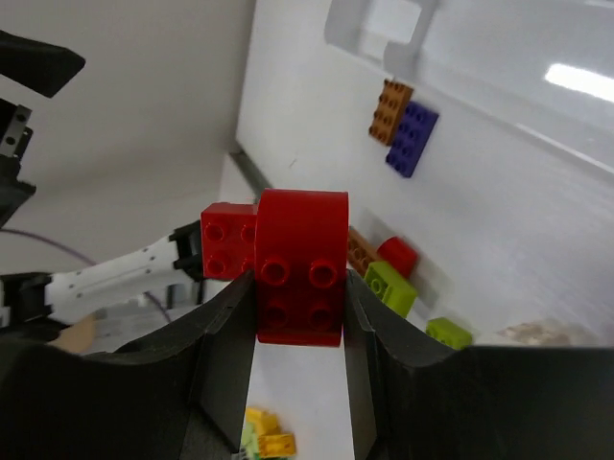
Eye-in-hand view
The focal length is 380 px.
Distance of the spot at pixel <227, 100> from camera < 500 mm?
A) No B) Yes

A

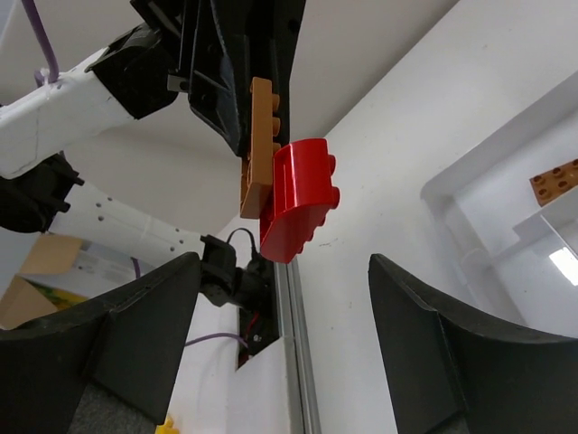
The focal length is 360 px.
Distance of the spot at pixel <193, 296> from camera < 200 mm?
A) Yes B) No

A

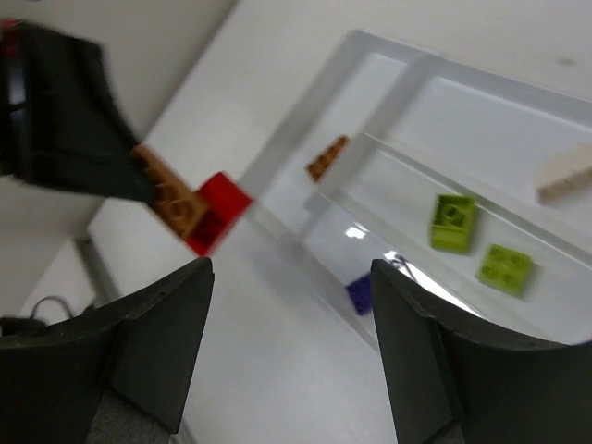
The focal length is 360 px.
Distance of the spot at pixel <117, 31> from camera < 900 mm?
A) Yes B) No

A

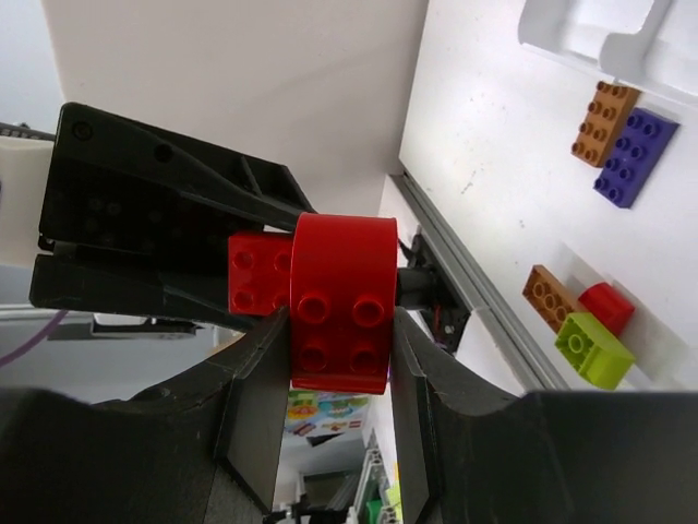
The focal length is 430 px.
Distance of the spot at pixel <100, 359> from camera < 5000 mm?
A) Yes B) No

A

